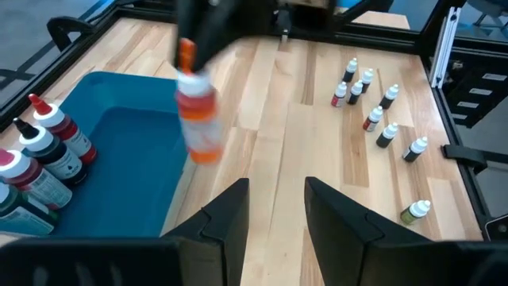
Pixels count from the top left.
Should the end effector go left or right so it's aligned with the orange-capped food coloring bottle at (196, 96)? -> Left.
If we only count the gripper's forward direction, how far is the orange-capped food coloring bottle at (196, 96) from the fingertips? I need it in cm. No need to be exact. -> 11 centimeters.
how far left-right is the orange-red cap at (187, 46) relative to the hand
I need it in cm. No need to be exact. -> 6 centimeters to the left.
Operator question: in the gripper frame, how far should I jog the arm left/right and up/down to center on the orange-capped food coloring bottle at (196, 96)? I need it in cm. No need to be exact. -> 6 centimeters to the left; 2 centimeters up.
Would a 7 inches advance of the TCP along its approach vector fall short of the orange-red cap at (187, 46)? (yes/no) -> No.
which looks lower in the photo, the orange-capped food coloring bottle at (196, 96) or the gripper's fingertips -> The gripper's fingertips.
